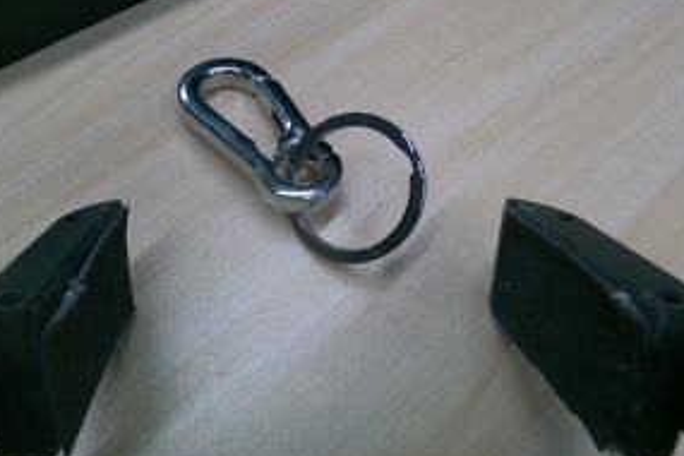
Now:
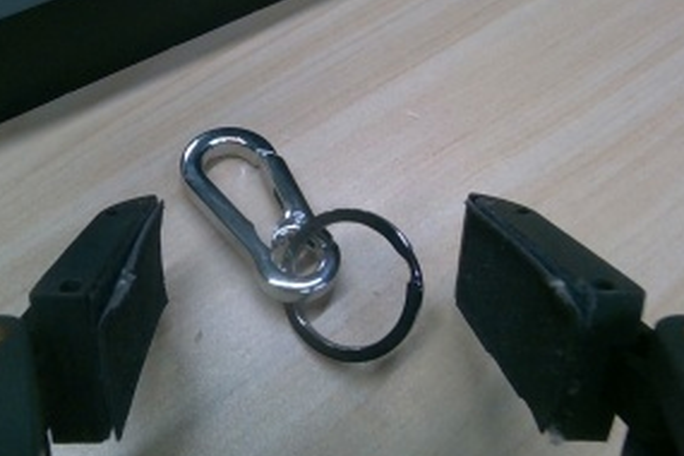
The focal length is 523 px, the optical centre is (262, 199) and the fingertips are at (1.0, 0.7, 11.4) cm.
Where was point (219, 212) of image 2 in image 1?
[220, 133]
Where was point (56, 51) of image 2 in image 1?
out of view
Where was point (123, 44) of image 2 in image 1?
out of view
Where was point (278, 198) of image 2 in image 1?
[278, 121]
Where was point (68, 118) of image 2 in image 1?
[62, 63]
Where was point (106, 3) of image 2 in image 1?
out of view
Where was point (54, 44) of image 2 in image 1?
out of view
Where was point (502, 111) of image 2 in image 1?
[491, 32]
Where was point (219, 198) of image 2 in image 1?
[219, 120]
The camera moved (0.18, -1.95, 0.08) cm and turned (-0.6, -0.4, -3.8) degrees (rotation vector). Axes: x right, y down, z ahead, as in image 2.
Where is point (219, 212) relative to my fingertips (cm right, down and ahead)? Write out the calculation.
Same point in image 1: (220, 133)
Lens distortion: small
Without the rotation = (220, 133) rotated by (0.6, 0.4, 3.8) degrees = (228, 125)
Disparity in y = 125 − 212 = -87 px
Pixels from centre = 125 − 199 = -74 px
Depth = (focal length × move down − pixels from centre × move ahead) ÷ disparity = (523 × (-1.95) − (-74) × 0.08) ÷ (-87) = (-1019.85 − (-5.92)) ÷ (-87) = -1013.93 ÷ (-87) = 11.7 cm
Right of the camera = (x − centre x) × depth ÷ focal length = (219 − 262) × 11.7 ÷ 523 = -1.0 cm
Down from the camera = (y − centre y) × depth ÷ focal length = (212 − 199) × 11.7 ÷ 523 = 0.3 cm
Offset = (right, down, depth) − fingertips = (-1.0, 0.3, 11.7) − (1.0, 0.7, 11.4) = (-2.0, -0.4, 0.3) cm
Between the fingers? yes
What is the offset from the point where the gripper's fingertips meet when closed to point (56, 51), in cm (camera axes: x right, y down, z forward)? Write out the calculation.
Same point in image 1: out of view, so can't triangulate
Depth by eye ≈ 12.6 cm
Right of the camera = (x − centre x) × depth ÷ focal length = (56 − 262) × 12.6 ÷ 523 = -5.0 cm
Down from the camera = (y − centre y) × depth ÷ focal length = (51 − 199) × 12.6 ÷ 523 = -3.6 cm
Offset = (right, down, depth) − fingertips = (-5.0, -3.6, 12.6) − (1.0, 0.7, 11.4) = (-6.0, -4.3, 1.2) cm
Between the fingers? no
